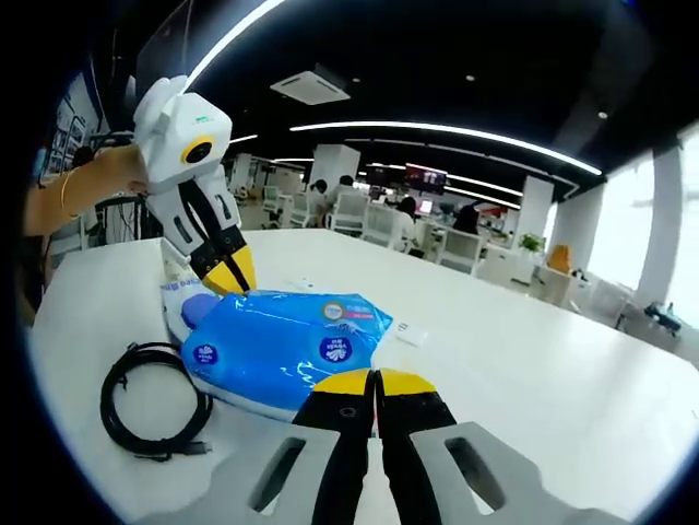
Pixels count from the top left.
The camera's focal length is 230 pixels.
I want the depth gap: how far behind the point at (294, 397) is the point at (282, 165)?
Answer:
4.76 m.
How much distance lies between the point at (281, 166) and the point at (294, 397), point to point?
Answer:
5.66 m.
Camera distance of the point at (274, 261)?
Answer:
0.54 m.
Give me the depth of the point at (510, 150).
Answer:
3.83 m.
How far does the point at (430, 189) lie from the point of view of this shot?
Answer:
3.40 m.
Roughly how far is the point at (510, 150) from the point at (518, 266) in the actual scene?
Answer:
2.80 m.
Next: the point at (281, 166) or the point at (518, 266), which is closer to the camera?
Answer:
The point at (518, 266).
